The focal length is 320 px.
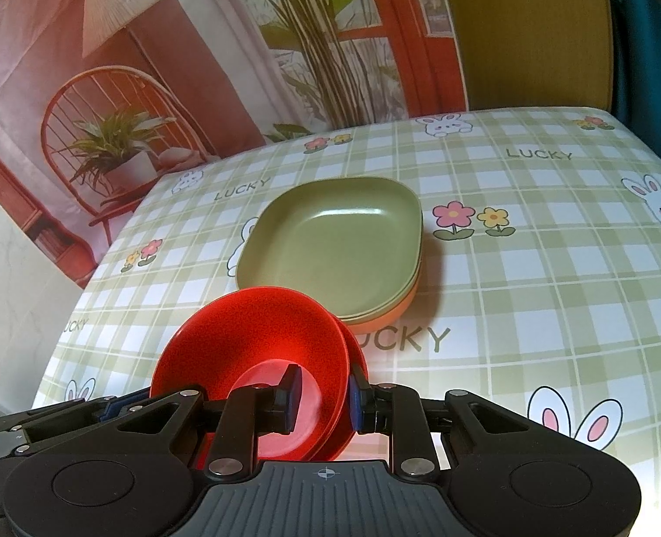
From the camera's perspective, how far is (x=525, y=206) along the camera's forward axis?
282 millimetres

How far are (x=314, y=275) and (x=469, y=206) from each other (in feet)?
0.55

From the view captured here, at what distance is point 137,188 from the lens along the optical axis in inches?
27.22

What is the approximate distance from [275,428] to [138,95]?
0.67 meters

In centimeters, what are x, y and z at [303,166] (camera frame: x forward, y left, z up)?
(45.6, 3.8, 14.6)

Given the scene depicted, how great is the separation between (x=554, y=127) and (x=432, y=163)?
22.2cm

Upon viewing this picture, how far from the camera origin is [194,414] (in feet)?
0.24

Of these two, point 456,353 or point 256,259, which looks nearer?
point 456,353

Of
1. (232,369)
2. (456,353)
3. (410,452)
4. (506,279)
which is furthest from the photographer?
(506,279)

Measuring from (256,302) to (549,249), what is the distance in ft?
0.80

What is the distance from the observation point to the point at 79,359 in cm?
34.0

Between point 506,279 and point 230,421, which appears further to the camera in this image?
point 506,279

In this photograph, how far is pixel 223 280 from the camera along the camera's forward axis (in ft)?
1.10

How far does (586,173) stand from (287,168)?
0.41 m

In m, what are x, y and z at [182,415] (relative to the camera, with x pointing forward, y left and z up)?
(0.069, 0.036, -0.035)

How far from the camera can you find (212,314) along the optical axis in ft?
0.56

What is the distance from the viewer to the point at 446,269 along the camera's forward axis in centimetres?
26.4

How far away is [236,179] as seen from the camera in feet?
1.63

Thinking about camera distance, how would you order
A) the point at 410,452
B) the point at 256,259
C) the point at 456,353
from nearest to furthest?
the point at 410,452
the point at 456,353
the point at 256,259

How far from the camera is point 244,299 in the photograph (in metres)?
0.17

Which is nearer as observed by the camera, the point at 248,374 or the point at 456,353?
the point at 248,374

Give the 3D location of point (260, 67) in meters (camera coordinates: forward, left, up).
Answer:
(0.485, 0.119, 0.353)

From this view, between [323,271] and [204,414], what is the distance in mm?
213
